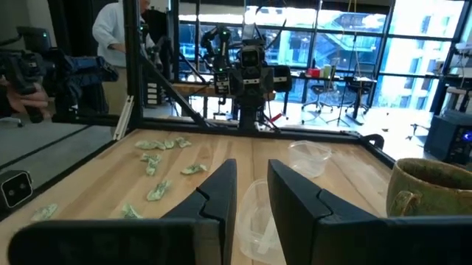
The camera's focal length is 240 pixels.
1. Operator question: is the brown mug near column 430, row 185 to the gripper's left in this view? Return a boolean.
false
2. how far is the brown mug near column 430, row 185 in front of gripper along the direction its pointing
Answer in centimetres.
16.1cm
